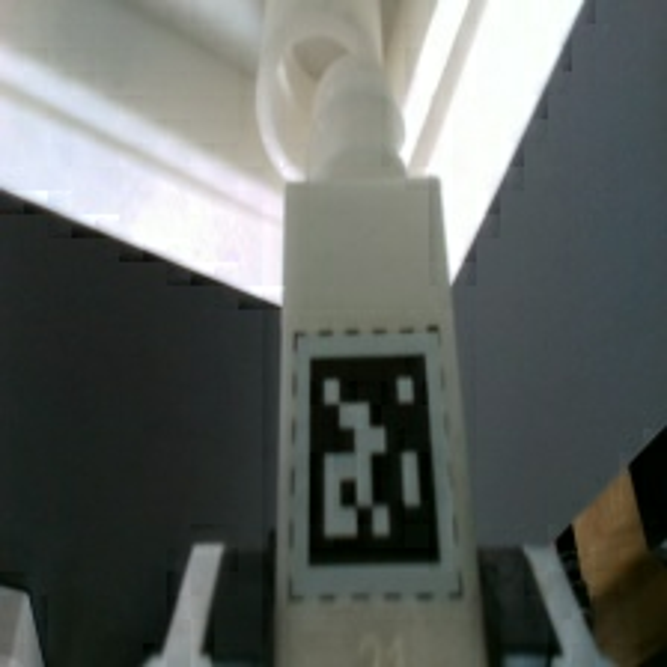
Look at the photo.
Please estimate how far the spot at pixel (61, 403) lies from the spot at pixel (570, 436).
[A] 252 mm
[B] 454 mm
A
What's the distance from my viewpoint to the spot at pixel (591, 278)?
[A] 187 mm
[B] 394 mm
A
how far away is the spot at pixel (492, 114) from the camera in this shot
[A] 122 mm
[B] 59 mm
A
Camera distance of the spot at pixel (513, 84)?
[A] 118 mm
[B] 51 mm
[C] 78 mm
A
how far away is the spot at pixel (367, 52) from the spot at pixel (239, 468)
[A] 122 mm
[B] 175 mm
B
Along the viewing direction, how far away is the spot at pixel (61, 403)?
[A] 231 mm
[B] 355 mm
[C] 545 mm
A
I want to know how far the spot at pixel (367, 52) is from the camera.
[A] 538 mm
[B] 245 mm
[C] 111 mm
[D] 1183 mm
C
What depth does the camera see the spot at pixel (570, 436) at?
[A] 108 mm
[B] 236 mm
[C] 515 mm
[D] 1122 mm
B
